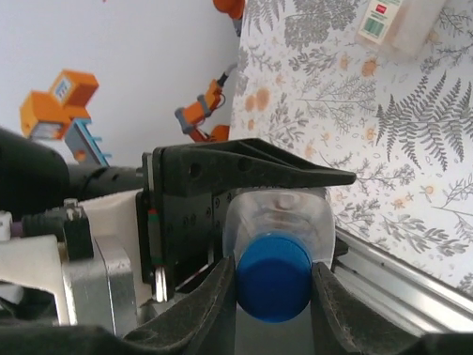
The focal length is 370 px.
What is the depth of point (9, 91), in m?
0.567
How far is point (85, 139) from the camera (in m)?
0.654
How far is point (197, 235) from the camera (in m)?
0.211
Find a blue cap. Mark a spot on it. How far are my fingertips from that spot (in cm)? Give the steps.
Where the fingertips would meet: at (276, 267), depth ≈ 14.9 cm
Blue cap: at (275, 264), depth ≈ 13.7 cm
Ahead = object depth − fingertip depth = 13.7 − 14.9 = -1.2 cm
Right of the fingertips ≈ 0.0 cm
Down from the fingertips ≈ -0.3 cm
Distance = √(ahead² + right² + down²) = √((-1.2)² + 0.0² + (-0.3)²) = 1.2 cm
